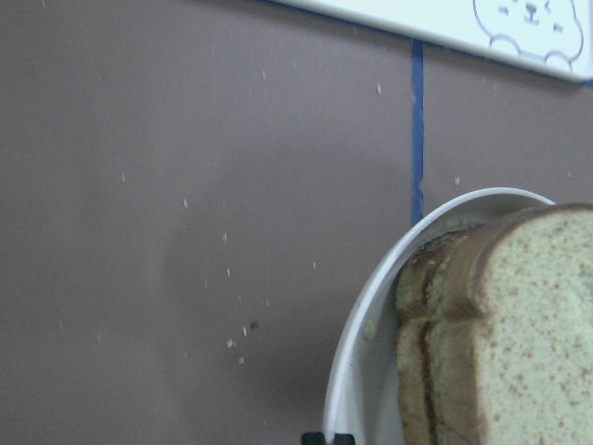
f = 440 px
1. In this picture, how far from the camera is the point at 68,73? Roughly is fine.
23 centimeters, roughly.
2. is the point at 36,365 behind the point at 532,256 depth-wise
Return a boolean.
True
3. Estimate how far from the lens the point at 192,265 is. Roughly is fine.
Roughly 24 centimeters.
4. How far back from the lens is the point at 75,284? Roughly is fine.
22 centimeters.
5. How far would I have to move to get from the point at 192,265 to the point at 75,284 in a straight line? Roughly is fine.
Straight line: 6 centimeters.
6. Depth estimate for the point at 223,208, please. Roughly is fine.
It's roughly 25 centimeters from the lens.
7. What's the depth of the point at 231,192 in this frame? Roughly is fine.
Looks like 26 centimeters.
8. Distance from the point at 68,73 to the point at 231,192? Roughly is fine.
Roughly 11 centimeters in a straight line.
